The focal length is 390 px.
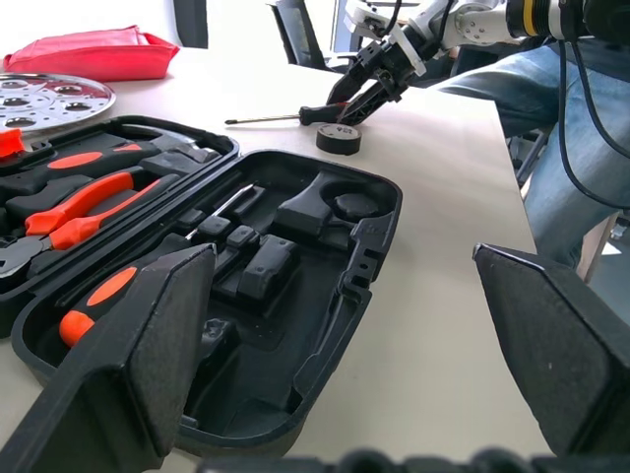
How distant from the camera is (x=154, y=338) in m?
0.065

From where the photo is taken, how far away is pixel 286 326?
0.660ft

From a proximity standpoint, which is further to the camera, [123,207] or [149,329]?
[123,207]

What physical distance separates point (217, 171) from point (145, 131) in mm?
104

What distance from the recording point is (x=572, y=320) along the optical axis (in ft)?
0.213

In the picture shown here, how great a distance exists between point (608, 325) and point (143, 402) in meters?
0.076

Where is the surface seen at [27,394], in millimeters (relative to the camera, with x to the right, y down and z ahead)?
(-124, 68, 164)

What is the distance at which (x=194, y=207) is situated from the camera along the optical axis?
256 millimetres

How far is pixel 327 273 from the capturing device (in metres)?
0.237

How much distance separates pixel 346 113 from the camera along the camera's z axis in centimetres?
46.8

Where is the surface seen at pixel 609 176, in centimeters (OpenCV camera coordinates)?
(52.8, -10.8, 69.4)

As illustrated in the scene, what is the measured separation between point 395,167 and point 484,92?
656 millimetres

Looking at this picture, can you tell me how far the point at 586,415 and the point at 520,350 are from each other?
19 millimetres

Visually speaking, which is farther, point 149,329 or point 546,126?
point 546,126

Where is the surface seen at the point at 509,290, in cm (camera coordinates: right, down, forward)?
(4.3, 1.2, 8.6)

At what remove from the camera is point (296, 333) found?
0.198 m

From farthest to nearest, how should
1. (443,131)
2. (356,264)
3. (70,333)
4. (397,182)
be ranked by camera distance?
1. (443,131)
2. (397,182)
3. (356,264)
4. (70,333)

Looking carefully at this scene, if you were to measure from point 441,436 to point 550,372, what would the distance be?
113mm

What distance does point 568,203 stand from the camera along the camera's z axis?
2.617 ft

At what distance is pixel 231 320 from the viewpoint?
0.201m

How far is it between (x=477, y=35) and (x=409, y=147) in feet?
0.454

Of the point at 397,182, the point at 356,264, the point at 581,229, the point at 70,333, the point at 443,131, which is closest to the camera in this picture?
the point at 70,333

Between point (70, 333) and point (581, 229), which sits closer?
point (70, 333)
